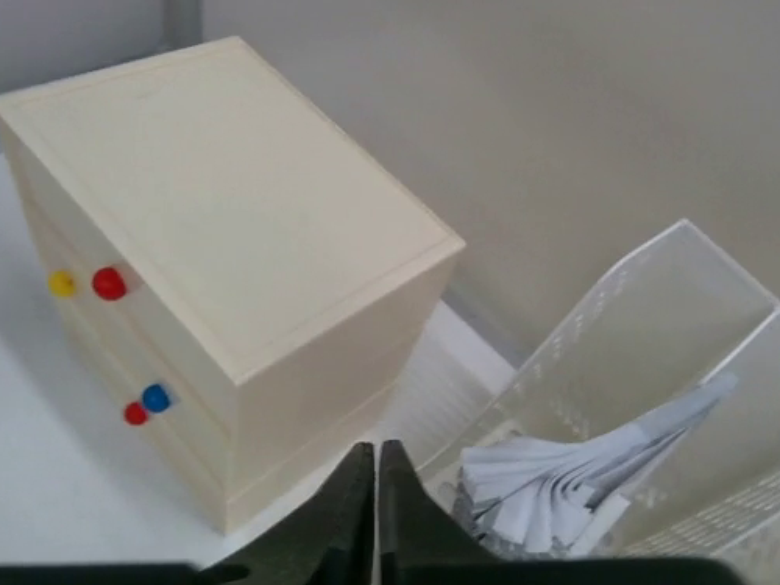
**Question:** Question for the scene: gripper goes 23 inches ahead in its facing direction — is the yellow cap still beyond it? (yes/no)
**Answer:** no

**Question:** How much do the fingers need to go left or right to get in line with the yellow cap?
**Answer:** 9.0 inches left

